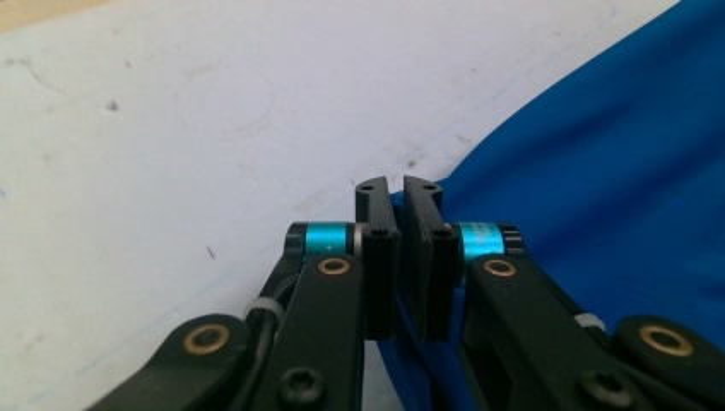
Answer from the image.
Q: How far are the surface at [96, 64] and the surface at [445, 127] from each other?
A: About 0.191 metres, straight-line.
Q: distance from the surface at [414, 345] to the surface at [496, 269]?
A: approx 0.036 metres
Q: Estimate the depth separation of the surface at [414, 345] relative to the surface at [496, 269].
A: Depth difference is 0.023 metres.
